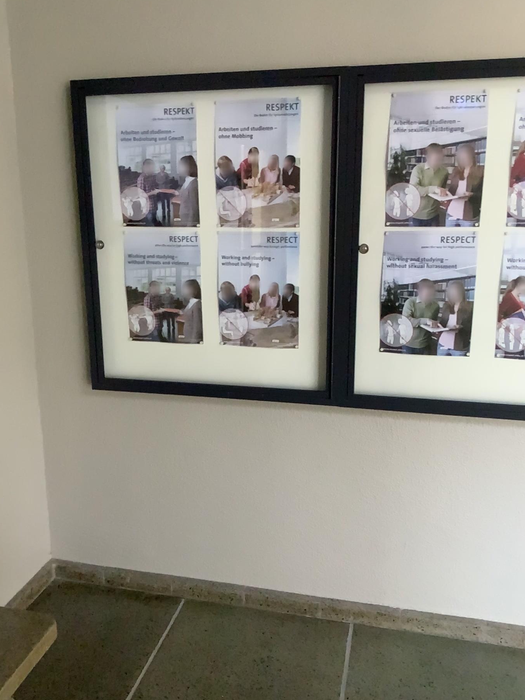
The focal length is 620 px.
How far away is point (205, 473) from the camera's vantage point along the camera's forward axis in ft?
8.07

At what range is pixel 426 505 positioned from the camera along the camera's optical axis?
2282 mm

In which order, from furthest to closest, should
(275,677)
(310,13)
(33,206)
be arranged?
(33,206) → (275,677) → (310,13)

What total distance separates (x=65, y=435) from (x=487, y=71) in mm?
2027

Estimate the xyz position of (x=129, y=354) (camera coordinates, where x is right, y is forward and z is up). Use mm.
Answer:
(-510, 2394, -17)

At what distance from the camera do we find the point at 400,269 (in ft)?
6.88

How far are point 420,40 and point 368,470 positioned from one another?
1461mm

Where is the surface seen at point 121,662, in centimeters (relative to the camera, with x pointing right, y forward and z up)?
(-49, 219, -109)

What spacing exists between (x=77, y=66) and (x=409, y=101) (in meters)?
1.16

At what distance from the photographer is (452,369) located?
2.14 meters

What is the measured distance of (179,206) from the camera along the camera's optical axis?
2.22 metres

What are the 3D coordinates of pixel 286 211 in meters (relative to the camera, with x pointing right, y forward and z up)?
(0.08, 2.14, 0.47)

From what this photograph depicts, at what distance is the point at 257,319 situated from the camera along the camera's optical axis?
226 centimetres

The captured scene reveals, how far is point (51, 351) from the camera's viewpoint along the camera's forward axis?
2.49 metres

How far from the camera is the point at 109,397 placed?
2467 millimetres

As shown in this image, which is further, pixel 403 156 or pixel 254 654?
pixel 254 654

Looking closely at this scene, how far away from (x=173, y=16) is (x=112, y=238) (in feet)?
2.57

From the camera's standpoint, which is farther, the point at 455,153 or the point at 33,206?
the point at 33,206

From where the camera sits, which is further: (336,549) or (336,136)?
(336,549)

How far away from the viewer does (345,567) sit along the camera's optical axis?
2.41 meters

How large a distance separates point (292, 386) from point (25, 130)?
1363mm

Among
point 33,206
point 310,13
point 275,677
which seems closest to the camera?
point 310,13

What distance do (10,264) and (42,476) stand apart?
35.6 inches
